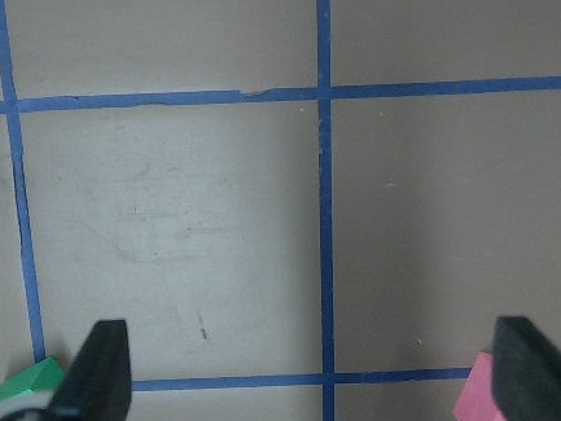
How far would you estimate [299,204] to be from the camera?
47.4cm

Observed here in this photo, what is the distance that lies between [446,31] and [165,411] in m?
0.378

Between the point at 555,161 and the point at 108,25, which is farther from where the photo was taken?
the point at 555,161

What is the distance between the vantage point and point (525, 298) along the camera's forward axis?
498 mm

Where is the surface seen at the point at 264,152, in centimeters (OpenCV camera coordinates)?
(-1.2, -4.5, 46.3)

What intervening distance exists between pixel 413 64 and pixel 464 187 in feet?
0.340

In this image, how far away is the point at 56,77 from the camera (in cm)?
44.5

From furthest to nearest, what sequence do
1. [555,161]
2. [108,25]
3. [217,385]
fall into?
[217,385] → [555,161] → [108,25]

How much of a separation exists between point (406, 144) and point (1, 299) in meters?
0.344

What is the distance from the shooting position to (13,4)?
1.416 feet

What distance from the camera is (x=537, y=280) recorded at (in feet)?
1.622

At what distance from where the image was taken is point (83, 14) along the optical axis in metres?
0.435

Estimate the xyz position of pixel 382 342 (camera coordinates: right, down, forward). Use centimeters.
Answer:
(8.4, 10.8, 50.4)

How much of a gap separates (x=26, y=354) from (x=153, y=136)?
211mm

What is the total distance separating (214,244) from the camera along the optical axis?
48.0 centimetres

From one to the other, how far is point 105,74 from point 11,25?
3.01 inches

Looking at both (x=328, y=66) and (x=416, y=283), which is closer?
(x=328, y=66)

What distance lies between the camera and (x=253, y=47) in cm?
44.4

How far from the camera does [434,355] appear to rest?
20.01 inches

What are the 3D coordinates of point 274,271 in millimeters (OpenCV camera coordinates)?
(-5, 48, 487)

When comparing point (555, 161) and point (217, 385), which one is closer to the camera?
point (555, 161)

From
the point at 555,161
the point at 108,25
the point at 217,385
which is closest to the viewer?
the point at 108,25

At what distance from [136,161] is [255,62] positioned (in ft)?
0.387
